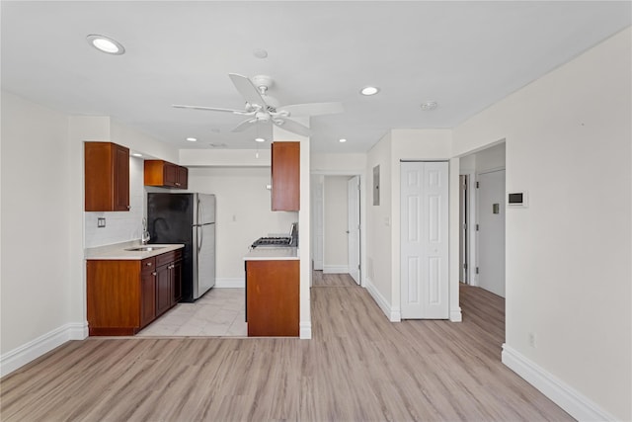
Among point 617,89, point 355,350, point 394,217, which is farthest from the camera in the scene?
point 394,217

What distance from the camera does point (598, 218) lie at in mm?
1854

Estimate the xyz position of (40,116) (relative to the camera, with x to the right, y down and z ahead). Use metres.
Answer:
(-2.82, -0.97, 2.92)

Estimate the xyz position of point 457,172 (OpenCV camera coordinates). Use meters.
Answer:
(1.90, -0.52, 3.82)

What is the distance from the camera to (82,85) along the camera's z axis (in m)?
2.45

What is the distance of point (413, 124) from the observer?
3.56 meters

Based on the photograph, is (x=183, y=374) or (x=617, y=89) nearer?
(x=617, y=89)

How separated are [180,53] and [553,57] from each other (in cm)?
259

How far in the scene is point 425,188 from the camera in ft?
12.6

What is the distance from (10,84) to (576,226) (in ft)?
15.1

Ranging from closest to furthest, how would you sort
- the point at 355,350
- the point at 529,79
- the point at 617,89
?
1. the point at 617,89
2. the point at 529,79
3. the point at 355,350

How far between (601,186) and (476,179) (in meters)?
3.74

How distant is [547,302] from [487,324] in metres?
1.62

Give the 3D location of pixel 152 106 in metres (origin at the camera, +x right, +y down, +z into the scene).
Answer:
(-1.68, -1.08, 2.93)

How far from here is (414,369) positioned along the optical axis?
263 cm

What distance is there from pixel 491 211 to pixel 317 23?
15.5 feet

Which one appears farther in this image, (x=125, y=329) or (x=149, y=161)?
(x=149, y=161)

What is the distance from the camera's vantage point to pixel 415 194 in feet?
12.6

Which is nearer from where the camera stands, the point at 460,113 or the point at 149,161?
the point at 460,113

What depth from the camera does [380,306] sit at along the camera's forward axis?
4.31 meters

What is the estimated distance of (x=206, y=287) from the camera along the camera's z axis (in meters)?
5.02

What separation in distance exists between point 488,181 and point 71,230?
20.5 ft

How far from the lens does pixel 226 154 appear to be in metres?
5.02
